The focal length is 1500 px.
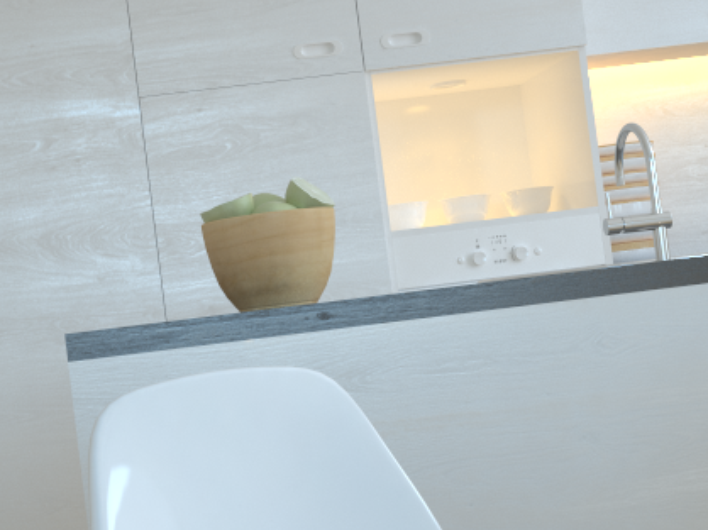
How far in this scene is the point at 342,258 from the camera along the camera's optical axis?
3980mm

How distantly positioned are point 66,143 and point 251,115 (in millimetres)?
491

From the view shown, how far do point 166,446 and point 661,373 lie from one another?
117 centimetres

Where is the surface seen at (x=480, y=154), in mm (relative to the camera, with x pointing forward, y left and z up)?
(4653, -376, 333)

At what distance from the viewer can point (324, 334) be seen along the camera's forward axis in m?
2.15

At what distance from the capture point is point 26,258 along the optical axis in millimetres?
3841

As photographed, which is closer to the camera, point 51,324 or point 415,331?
point 415,331

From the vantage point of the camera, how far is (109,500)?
3.75 ft

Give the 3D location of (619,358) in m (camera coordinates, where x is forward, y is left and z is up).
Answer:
(2.21, -0.37, -0.13)

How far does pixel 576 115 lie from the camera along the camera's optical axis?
166 inches

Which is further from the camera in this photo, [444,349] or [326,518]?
[444,349]

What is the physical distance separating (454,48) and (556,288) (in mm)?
1949

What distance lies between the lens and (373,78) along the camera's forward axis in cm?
412

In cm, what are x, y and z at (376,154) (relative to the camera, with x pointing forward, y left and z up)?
(403, -6, 29)

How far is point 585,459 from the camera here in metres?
2.20

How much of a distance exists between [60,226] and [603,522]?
206 cm

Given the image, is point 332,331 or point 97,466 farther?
point 332,331

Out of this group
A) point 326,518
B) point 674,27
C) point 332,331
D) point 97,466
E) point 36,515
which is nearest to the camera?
point 97,466

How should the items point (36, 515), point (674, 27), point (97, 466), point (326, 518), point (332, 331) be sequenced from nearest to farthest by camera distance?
point (97, 466) < point (326, 518) < point (332, 331) < point (36, 515) < point (674, 27)

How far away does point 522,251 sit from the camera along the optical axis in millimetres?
4066

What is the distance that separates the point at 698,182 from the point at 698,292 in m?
2.61

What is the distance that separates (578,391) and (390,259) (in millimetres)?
1844

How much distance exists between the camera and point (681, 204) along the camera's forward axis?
15.6ft
